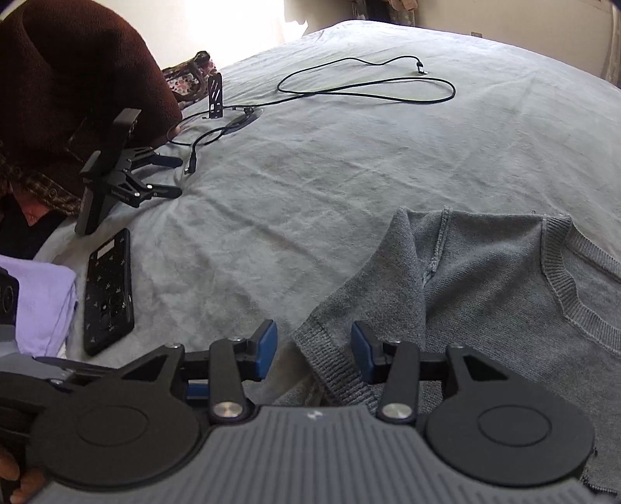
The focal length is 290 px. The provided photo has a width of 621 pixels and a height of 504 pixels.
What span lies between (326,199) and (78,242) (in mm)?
403

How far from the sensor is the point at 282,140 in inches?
14.89

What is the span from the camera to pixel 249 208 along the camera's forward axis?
0.970 ft

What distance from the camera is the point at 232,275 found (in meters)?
0.240

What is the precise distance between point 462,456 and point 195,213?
0.327 m

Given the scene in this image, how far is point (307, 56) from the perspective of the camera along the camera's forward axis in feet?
2.478

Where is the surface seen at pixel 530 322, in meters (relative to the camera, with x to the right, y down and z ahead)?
(0.152, 0.045, 0.154)

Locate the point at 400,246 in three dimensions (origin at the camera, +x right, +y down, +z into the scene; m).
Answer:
(0.060, -0.007, 0.190)

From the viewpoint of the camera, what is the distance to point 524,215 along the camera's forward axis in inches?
7.86

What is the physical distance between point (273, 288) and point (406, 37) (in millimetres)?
1093

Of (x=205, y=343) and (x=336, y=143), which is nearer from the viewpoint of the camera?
(x=205, y=343)

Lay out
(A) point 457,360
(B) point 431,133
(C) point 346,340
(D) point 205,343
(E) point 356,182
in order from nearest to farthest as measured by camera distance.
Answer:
(A) point 457,360 → (C) point 346,340 → (D) point 205,343 → (E) point 356,182 → (B) point 431,133

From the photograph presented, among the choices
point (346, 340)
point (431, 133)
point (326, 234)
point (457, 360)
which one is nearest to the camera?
point (457, 360)

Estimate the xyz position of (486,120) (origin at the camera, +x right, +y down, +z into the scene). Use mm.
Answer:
(256, -201, 333)

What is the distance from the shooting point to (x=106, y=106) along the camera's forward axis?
39.4cm

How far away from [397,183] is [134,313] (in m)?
0.291

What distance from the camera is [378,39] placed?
797 mm

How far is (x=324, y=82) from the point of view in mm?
525

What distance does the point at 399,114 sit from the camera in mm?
372

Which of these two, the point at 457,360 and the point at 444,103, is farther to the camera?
the point at 444,103

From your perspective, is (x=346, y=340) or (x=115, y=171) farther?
(x=115, y=171)

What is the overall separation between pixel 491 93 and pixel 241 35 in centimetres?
167.0

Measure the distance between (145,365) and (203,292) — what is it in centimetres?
16.8
